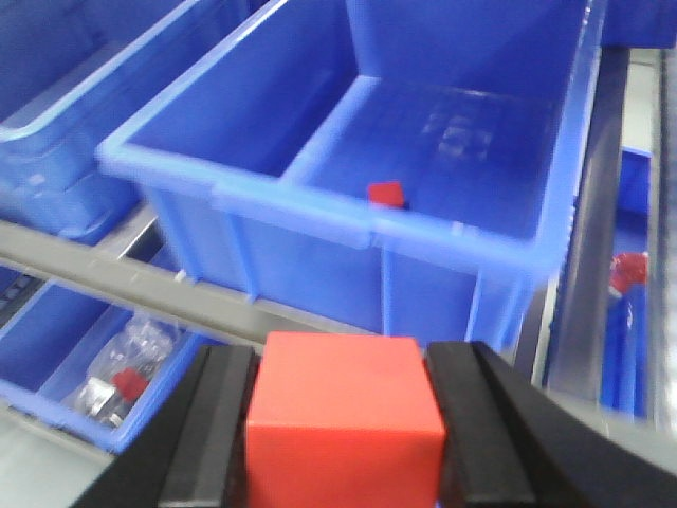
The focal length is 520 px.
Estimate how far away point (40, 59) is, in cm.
79.0
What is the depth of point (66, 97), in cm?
49.8
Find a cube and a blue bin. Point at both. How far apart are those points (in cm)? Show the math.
Cube: pixel (346, 428), depth ≈ 8.8 cm
Blue bin: pixel (457, 100), depth ≈ 73.9 cm
Gap across the image ≈ 27.9 cm
Depth gap = 73.9 − 8.8 = 65.1 cm
Distance = √(gap across the image² + depth gap²) = √(27.9² + 65.1²) = 70.8 cm
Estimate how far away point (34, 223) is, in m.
0.556
